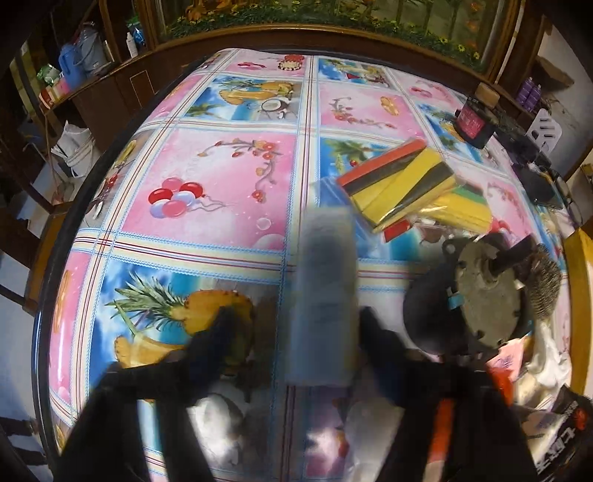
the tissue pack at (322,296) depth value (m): 0.107
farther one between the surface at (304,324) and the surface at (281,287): surface at (281,287)
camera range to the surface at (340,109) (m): 0.227
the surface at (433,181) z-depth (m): 0.134
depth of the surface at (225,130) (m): 0.195
